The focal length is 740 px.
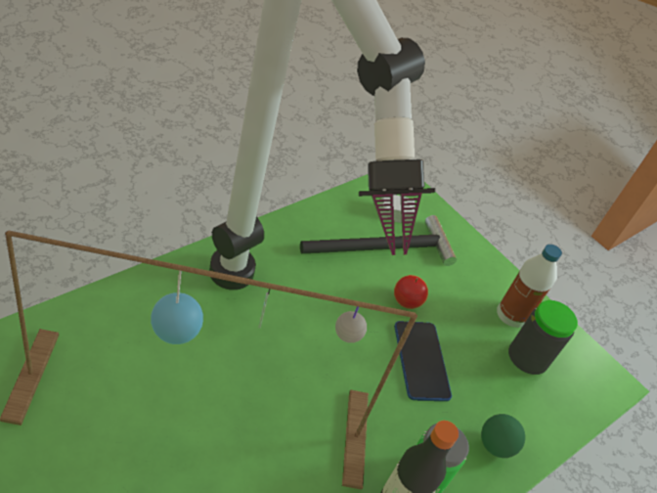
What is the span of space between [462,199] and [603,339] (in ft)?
2.261

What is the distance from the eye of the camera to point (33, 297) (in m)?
2.034

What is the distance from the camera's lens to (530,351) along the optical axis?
124.8 centimetres

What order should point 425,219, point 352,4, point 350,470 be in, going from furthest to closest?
point 425,219, point 350,470, point 352,4

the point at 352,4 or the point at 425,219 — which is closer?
the point at 352,4

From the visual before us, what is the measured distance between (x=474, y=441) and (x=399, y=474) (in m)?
0.243

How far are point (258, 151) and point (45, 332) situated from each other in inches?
17.25

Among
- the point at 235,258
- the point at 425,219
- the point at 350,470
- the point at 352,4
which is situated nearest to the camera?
the point at 352,4

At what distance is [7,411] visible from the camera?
103.1cm

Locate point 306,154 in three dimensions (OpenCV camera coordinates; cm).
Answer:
(-8.1, -33.8, 269.3)

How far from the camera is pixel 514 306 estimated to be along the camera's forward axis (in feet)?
4.341

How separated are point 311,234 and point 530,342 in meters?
0.445

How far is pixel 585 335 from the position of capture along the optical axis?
1379 millimetres

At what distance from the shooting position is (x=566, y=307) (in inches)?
48.77

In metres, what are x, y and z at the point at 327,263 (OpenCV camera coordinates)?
(-0.003, 0.032, 1.365)

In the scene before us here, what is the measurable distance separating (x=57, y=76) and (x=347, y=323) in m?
2.184

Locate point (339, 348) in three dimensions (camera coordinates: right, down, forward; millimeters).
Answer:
(19, 172, 1241)

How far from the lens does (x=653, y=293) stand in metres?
2.569

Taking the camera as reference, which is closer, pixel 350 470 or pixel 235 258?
pixel 350 470

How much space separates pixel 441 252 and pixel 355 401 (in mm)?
388

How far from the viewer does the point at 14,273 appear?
2.982ft

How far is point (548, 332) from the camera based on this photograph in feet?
3.957
